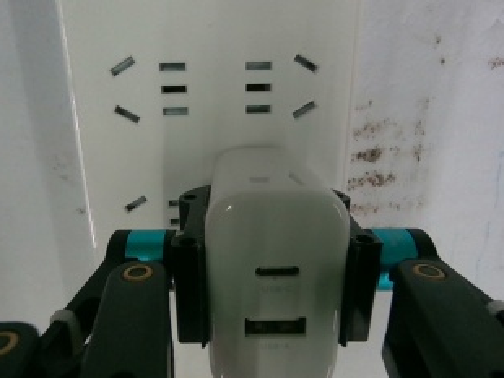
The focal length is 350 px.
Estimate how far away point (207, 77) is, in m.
0.104
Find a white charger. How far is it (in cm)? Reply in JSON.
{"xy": [278, 214], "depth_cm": 7.1}
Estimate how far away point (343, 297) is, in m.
0.081
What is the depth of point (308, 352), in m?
0.081
